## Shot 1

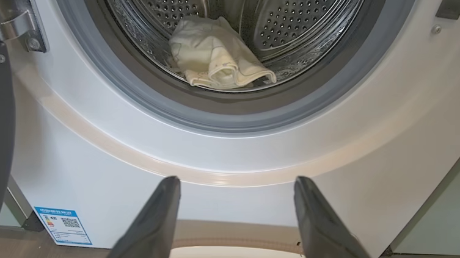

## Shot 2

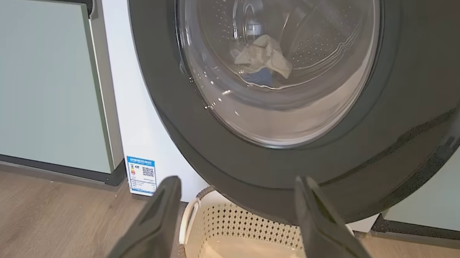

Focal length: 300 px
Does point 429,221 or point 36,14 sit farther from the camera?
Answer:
Point 429,221 is farther.
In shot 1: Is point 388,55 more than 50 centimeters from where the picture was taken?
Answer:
No
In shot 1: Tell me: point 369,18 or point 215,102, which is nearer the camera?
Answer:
It's point 369,18.
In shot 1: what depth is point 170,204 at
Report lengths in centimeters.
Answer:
Maybe 9.4 centimeters.
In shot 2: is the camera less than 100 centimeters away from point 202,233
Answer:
Yes
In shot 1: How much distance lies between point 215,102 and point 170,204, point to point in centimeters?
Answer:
Looks like 29.8 centimeters.
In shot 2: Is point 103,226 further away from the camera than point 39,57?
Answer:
Yes
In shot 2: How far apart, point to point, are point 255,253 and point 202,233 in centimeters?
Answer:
Somewhere around 12.8 centimeters.
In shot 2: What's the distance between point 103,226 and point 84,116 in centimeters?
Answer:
Estimated: 26.2 centimeters.
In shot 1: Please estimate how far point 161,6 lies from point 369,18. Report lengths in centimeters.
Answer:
About 33.7 centimeters apart.
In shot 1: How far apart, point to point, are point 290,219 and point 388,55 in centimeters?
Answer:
Straight line: 27.4 centimeters.
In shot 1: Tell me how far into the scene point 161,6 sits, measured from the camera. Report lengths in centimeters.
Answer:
50.4 centimeters, roughly.
